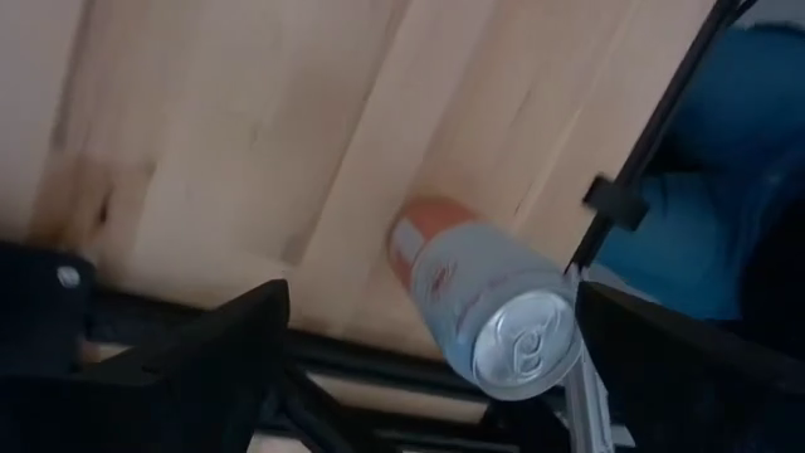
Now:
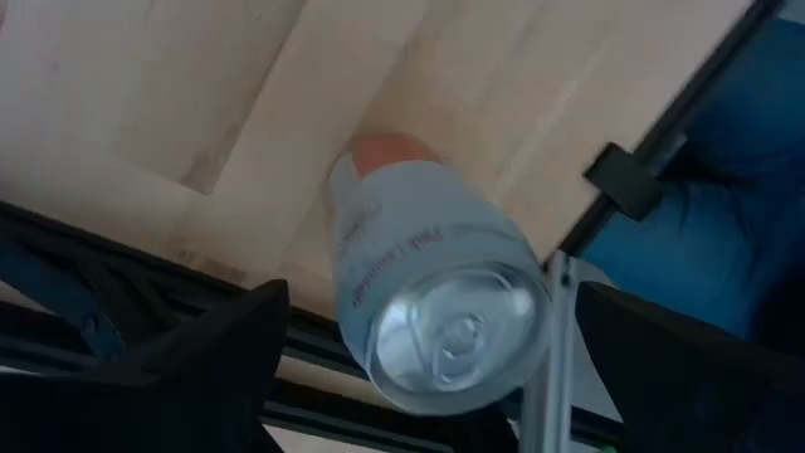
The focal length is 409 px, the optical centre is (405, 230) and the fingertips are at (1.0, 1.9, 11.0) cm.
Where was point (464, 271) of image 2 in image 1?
[525, 298]
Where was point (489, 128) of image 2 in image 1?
[506, 177]
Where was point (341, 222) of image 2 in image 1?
[422, 274]
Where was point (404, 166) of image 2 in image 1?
[457, 231]
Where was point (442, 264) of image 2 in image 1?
[511, 297]
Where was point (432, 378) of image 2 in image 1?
[513, 374]
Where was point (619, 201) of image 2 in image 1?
[614, 217]
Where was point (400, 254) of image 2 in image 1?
[483, 295]
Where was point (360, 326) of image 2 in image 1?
[464, 349]
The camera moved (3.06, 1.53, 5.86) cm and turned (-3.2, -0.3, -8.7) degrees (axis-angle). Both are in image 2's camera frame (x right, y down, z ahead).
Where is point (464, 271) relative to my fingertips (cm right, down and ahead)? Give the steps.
In image 1: (525, 298)
Lens distortion: small
Without the rotation = (525, 298) rotated by (3.2, 0.3, 8.7) degrees = (516, 292)
Parallax in x = 516 - 464 = 52 px
Pixels from centre = 516 - 405 = 111 px
Depth = (focal length × move right - pixels from centre × move ahead) / parallax = (409 × 3.06 - 111 × 5.86) / 52 = (1251.54 - 650.46) / 52 = 601.08 / 52 = 11.6 cm
Right of the camera = (x - centre x) × depth / focal length = (464 - 405) × 11.6 / 409 = 1.7 cm
Down from the camera = (y - centre y) × depth / focal length = (271 - 230) × 11.6 / 409 = 1.2 cm
Offset = (right, down, depth) - fingertips = (1.7, 1.2, 11.6) - (1.0, 1.9, 11.0) = (0.7, -0.7, 0.6) cm
Between the fingers? maybe
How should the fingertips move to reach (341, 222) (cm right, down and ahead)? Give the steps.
In image 1: (422, 274)
Lens distortion: small
Without the rotation = (422, 274) rotated by (3.2, 0.3, 8.7) degrees = (419, 253)
Parallax in x = 419 - 341 = 78 px
Pixels from centre = 419 - 405 = 14 px
Depth = (focal length × move right - pixels from centre × move ahead) / parallax = (409 × 3.06 - 14 × 5.86) / 78 = (1251.54 - 82.04) / 78 = 1169.5 / 78 = 15.0 cm
Right of the camera = (x - centre x) × depth / focal length = (341 - 405) × 15.0 / 409 = -2.3 cm
Down from the camera = (y - centre y) × depth / focal length = (222 - 230) × 15.0 / 409 = -0.3 cm
Offset = (right, down, depth) - fingertips = (-2.3, -0.3, 15.0) - (1.0, 1.9, 11.0) = (-3.3, -2.2, 4.0) cm
Between the fingers? no
